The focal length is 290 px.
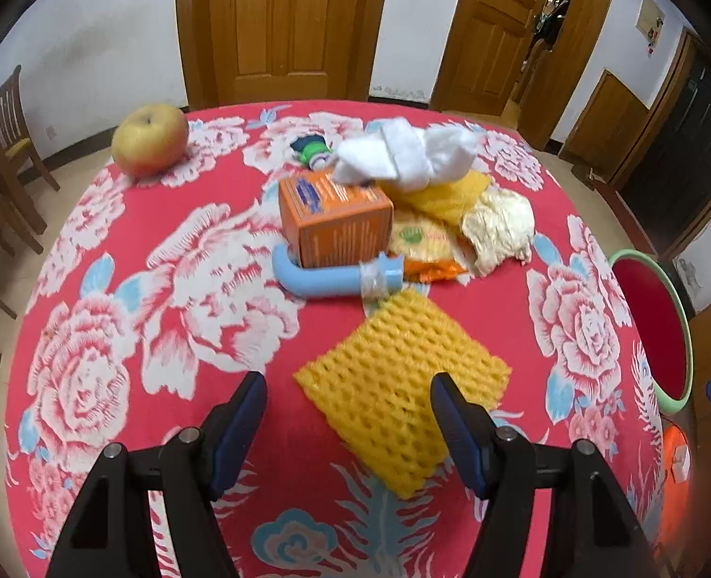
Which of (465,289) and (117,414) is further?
(465,289)

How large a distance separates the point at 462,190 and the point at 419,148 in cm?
5.7

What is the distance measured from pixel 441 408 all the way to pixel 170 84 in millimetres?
1769

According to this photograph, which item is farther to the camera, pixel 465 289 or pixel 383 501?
pixel 465 289

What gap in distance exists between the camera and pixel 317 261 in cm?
14.2

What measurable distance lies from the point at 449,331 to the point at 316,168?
0.153m

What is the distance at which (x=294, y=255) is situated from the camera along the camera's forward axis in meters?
0.147

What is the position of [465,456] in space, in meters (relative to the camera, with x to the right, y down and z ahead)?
(0.033, 0.049, 0.071)

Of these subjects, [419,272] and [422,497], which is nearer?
[422,497]

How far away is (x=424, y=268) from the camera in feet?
0.527

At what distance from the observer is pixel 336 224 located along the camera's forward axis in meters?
0.131

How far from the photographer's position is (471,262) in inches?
7.41

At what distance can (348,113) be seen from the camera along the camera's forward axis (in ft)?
0.954

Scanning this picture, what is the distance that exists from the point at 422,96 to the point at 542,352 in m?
1.648

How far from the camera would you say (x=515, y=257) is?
0.198m

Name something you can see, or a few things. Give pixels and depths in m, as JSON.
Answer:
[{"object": "blue curved tube", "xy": [327, 279], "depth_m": 0.143}, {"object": "white crumpled cloth", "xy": [403, 154], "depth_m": 0.135}, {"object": "red floral worktop", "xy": [119, 291], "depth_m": 0.143}, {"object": "apple", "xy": [150, 139], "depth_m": 0.166}, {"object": "cream crumpled paper", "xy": [497, 229], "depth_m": 0.163}, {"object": "orange box", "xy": [337, 220], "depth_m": 0.129}]

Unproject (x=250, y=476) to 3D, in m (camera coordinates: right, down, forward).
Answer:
(-0.047, 0.084, 0.105)

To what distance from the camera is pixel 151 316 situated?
13.8 cm
